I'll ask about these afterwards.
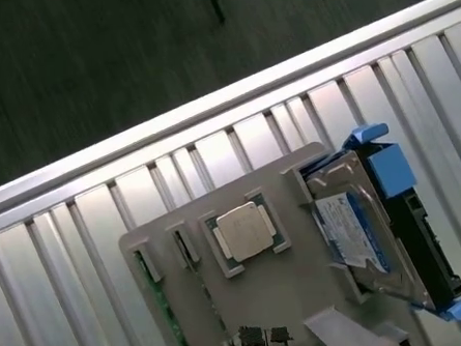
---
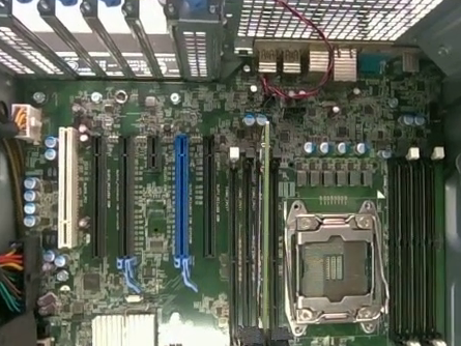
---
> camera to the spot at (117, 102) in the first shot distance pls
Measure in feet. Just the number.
4.1
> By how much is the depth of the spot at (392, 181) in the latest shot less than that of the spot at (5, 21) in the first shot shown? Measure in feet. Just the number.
3.2
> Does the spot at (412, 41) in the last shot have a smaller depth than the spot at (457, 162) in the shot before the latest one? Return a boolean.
True
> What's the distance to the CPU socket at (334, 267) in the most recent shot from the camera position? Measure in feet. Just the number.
1.0
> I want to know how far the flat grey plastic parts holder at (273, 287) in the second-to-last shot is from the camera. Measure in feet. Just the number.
1.2
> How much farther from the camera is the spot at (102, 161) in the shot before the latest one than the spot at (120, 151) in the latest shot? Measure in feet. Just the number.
0.3
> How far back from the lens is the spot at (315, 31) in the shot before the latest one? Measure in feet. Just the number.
4.4
